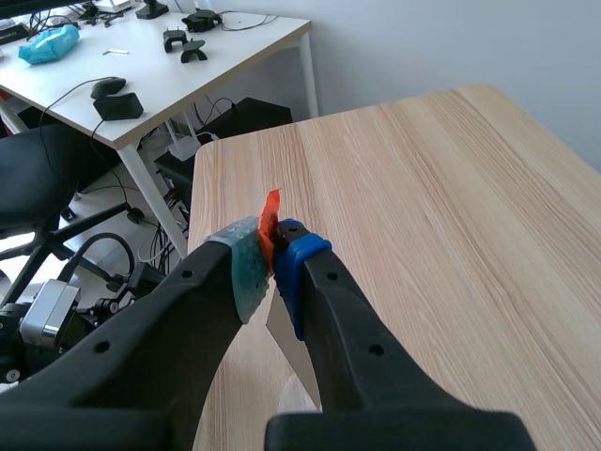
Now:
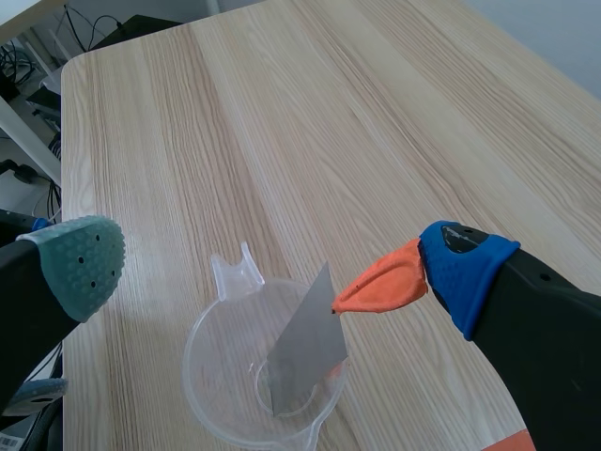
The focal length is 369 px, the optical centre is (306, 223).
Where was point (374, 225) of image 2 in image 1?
[434, 319]
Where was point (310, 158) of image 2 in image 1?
[385, 251]
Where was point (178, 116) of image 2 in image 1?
[281, 201]
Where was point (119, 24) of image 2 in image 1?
[233, 105]
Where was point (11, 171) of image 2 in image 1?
[126, 212]
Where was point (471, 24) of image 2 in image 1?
[542, 144]
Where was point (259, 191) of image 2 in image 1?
hidden
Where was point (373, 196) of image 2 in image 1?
[436, 293]
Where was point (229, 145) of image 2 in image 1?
[319, 231]
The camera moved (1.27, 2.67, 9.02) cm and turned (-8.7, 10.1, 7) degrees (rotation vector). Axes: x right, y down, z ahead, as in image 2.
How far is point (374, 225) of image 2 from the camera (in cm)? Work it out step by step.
Same point in image 1: (434, 319)
Lens distortion: small
Corrected for the turn = (434, 319) rotated by (8.7, -10.1, -7) degrees = (369, 247)
Disparity in y = 247 - 225 = 22 px
Pixels from centre = 247 - 223 = 24 px
Depth = (focal length × move down - pixels from centre × move ahead) / disparity = (369 × 2.67 - 24 × 9.02) / 22 = (985.23 - 216.48) / 22 = 768.75 / 22 = 34.9 cm
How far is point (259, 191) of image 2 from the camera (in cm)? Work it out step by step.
Same point in image 1: hidden, so can't triangulate
Depth by eye ≈ 38.5 cm
